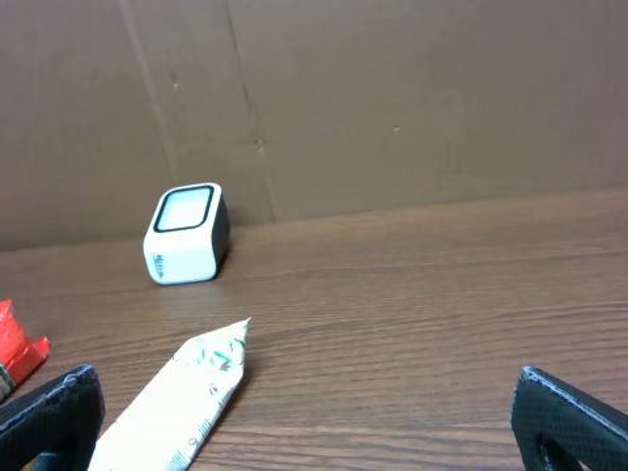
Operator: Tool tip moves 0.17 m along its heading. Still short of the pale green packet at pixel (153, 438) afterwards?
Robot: No
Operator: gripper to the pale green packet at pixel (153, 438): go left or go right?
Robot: Left
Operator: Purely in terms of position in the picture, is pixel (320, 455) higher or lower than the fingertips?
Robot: Lower
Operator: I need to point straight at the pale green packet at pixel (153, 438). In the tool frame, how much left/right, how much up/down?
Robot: Left: 0.101 m, down: 0.168 m
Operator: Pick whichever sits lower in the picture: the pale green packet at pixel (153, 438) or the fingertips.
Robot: The pale green packet at pixel (153, 438)
